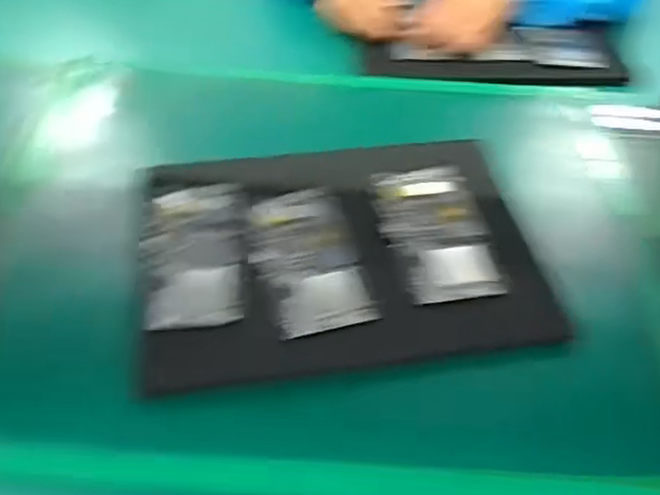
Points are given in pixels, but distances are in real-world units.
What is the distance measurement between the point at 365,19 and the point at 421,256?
366 millimetres

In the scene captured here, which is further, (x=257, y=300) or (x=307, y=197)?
(x=307, y=197)

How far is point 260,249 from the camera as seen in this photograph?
23.10 inches

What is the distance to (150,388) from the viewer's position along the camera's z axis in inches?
21.15

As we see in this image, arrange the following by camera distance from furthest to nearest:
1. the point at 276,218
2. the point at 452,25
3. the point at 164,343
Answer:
the point at 452,25, the point at 276,218, the point at 164,343

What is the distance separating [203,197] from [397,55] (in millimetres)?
343

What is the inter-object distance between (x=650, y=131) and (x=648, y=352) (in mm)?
384

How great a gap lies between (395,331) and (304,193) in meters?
0.16

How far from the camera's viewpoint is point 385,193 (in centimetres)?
62.8

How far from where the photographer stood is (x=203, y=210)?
0.61 m

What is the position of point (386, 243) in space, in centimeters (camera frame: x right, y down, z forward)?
(5.0, -0.4, 59.7)

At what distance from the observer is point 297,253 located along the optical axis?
583mm

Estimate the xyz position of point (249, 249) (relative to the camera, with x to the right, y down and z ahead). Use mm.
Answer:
(-70, 2, 586)

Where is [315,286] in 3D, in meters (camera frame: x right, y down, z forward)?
(-0.012, 0.032, 0.553)

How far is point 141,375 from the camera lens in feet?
1.75

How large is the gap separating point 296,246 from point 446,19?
377 millimetres

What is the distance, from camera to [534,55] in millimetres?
824

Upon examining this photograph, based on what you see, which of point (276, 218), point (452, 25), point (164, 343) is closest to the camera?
point (164, 343)

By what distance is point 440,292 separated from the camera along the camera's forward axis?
0.57 metres

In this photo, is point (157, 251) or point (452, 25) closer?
point (157, 251)

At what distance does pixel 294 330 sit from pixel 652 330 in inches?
11.31

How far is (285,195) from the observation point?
0.63m

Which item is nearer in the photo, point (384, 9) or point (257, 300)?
point (257, 300)
